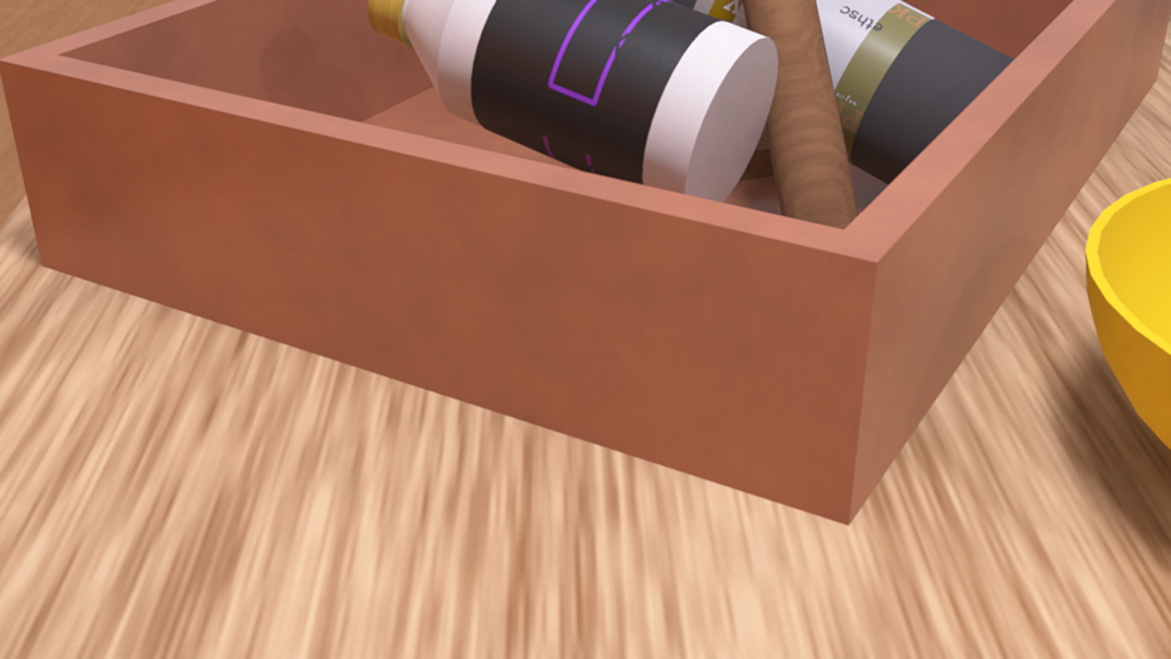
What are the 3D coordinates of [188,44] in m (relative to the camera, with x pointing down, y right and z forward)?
(-0.104, -0.144, 0.506)

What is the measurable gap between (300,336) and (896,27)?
0.23 metres

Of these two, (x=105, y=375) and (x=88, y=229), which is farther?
(x=88, y=229)

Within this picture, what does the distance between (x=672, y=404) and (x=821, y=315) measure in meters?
0.05

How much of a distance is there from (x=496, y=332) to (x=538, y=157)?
191 millimetres

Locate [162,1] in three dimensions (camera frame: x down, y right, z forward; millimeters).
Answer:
(-824, -1063, 3493)

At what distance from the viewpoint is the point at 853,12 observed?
49.4 cm

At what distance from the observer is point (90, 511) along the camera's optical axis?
363 mm

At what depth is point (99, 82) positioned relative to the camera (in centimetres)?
43.2

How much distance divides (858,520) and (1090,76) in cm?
22.9

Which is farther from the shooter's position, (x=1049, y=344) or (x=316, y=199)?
(x=1049, y=344)

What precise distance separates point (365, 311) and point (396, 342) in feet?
0.04

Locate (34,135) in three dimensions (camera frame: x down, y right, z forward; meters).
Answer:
(-0.064, -0.182, 0.460)

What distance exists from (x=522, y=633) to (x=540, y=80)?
0.19m

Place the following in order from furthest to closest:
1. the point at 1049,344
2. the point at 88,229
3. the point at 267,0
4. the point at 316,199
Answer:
the point at 267,0, the point at 88,229, the point at 1049,344, the point at 316,199

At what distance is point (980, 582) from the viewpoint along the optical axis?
1.102 feet

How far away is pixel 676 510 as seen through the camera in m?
0.36

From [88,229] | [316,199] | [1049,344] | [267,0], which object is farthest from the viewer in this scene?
[267,0]

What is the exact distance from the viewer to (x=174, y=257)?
44.9 centimetres

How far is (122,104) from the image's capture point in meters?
0.43

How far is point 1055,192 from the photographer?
1.628ft

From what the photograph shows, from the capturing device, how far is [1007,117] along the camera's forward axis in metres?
0.40

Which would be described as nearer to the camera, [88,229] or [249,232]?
[249,232]
